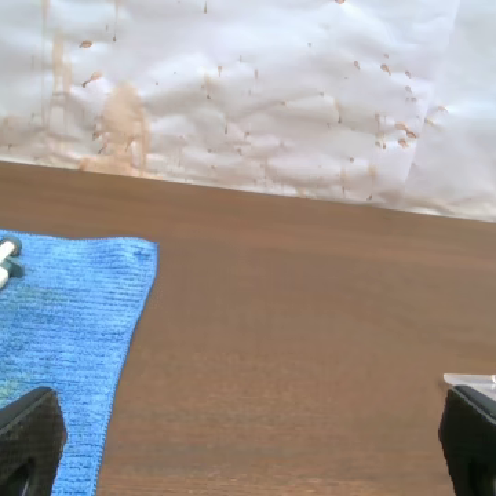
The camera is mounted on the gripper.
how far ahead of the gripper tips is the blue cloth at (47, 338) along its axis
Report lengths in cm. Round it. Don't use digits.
Eighteen centimetres.
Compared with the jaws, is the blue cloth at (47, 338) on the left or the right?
Left.
